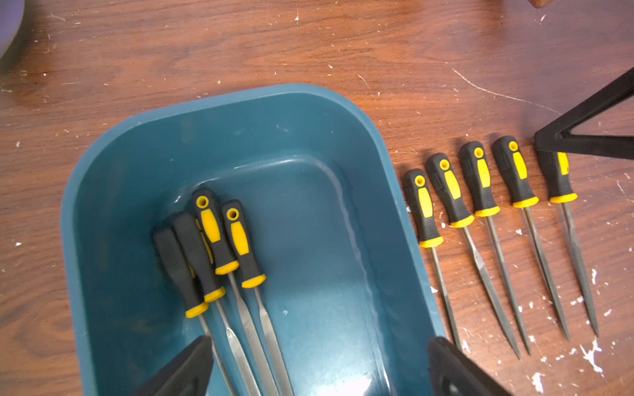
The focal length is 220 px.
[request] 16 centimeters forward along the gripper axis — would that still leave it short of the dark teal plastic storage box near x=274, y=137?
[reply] no
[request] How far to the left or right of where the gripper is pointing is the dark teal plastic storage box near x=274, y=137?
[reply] With respect to the gripper tips, the lateral displacement of the dark teal plastic storage box near x=274, y=137 is 3.2 centimeters left.
